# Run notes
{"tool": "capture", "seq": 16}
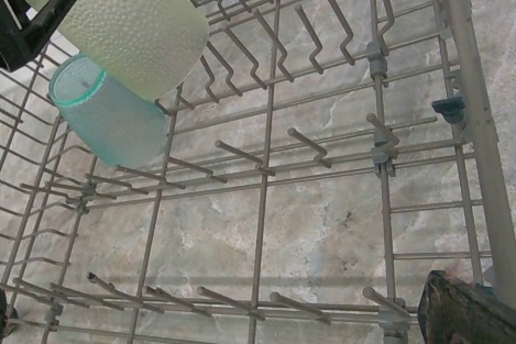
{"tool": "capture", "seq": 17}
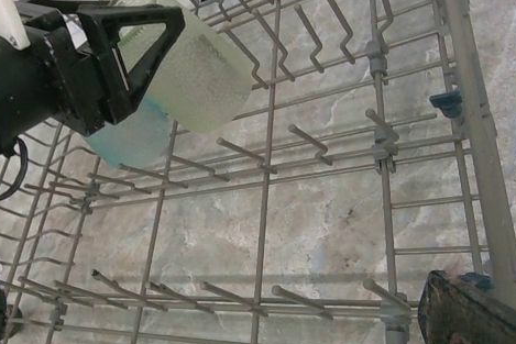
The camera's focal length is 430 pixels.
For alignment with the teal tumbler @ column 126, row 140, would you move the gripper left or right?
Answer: Left, I think.
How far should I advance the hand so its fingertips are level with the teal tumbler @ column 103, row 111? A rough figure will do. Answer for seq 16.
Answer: I'd say 255 mm.
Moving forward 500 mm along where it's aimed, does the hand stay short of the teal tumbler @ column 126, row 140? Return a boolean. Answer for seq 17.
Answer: False
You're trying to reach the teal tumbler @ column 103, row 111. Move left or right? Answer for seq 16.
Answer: The answer is left.
